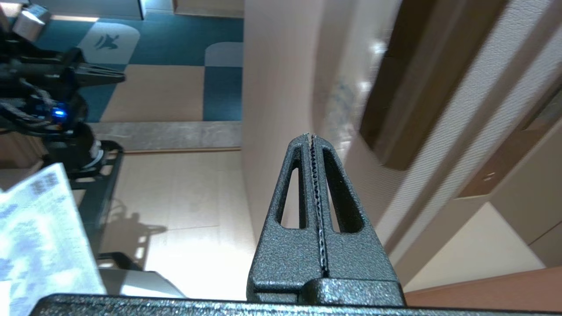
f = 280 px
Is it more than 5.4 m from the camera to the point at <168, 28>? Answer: No.
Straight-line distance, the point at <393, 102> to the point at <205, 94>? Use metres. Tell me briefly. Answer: Just about 1.71 m.
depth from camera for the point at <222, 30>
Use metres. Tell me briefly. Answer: 2.51 m.
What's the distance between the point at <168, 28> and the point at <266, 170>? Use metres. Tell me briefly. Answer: Roughly 2.27 m in a straight line.
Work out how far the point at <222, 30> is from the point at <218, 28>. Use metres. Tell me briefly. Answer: approx 0.05 m
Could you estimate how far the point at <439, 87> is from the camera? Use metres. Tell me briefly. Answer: Somewhere near 0.16 m.
